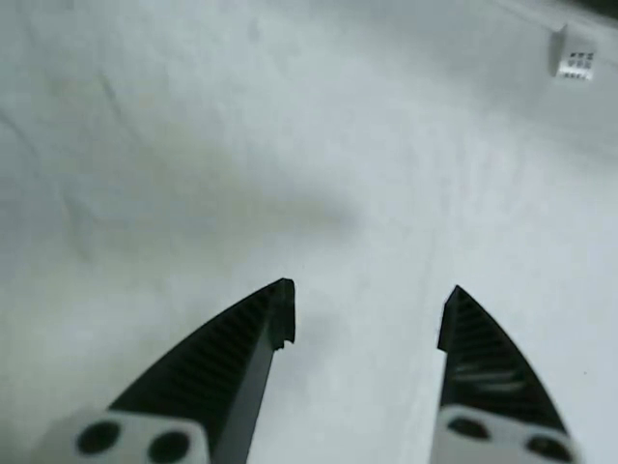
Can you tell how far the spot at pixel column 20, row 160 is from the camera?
Estimated at 14.7 cm.
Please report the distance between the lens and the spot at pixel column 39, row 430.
It's about 15.7 cm away.
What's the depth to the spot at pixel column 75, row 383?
Roughly 15.6 cm from the viewpoint.
